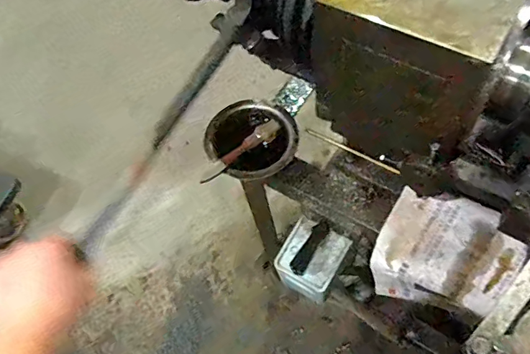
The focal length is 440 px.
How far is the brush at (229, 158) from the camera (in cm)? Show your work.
Edges: (200, 181), (280, 126)
Actual span parallel to the image plane ≈ 14.0 cm
Apparent span = √((280 - 200)² + (181 - 126)²) = 97 px
Distance = focal length × actual span / apparent span = 440 × 14.0 / 97 = 63.5 cm
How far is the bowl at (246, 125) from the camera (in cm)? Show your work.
Edges: (202, 140), (298, 140)
Actual span parallel to the image plane ≈ 14.0 cm
Apparent span = 298 - 202 = 96 px
Distance = focal length × actual span / apparent span = 440 × 14.0 / 96 = 64.2 cm
